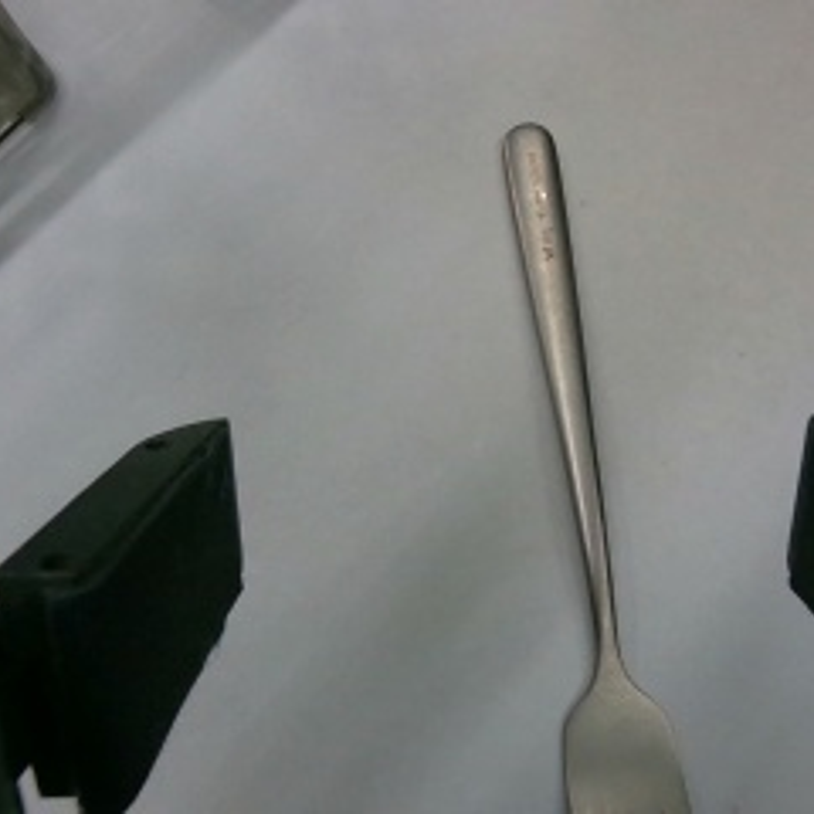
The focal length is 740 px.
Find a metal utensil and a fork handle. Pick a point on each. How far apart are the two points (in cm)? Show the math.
Metal utensil: pixel (618, 754), depth ≈ 15.1 cm
Fork handle: pixel (530, 154), depth ≈ 18.3 cm
Gap across the image ≈ 13.5 cm
Depth gap = 18.3 − 15.1 = 3.2 cm
Straight-line distance = √(gap across the image² + depth gap²) = √(13.5² + 3.2²) = 13.9 cm
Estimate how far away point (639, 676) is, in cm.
15.5
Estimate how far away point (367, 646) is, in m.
0.156
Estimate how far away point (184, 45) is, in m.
0.193
